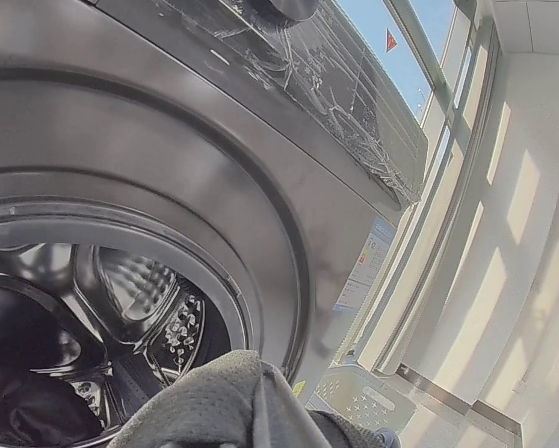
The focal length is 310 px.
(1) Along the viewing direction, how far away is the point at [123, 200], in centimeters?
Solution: Approximately 16.6cm
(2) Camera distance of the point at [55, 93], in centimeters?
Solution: Approximately 12.0cm
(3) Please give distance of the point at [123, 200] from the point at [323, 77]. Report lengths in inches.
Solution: Approximately 6.3in
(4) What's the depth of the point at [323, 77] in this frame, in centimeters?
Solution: Approximately 21.2cm
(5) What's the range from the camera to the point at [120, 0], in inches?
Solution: Approximately 4.6in
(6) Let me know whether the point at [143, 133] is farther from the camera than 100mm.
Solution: Yes
